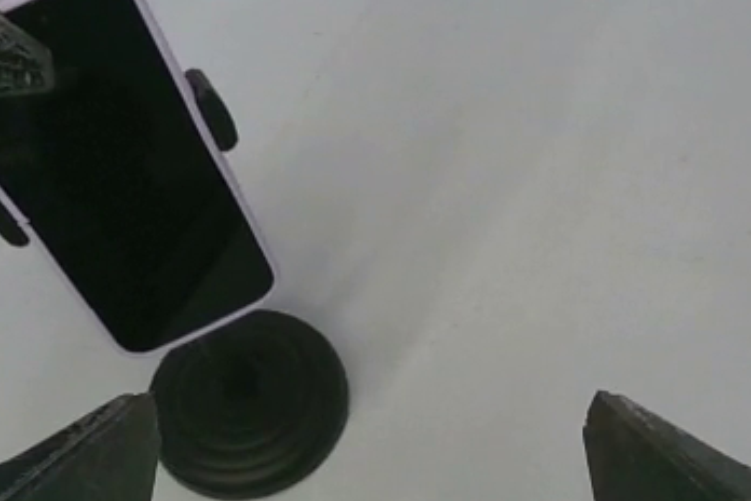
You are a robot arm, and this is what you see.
Would turning the camera left swing it toward or away from the phone?

toward

From the camera's view, which way would the phone have to be slid to move it away from the gripper, right or left?

left

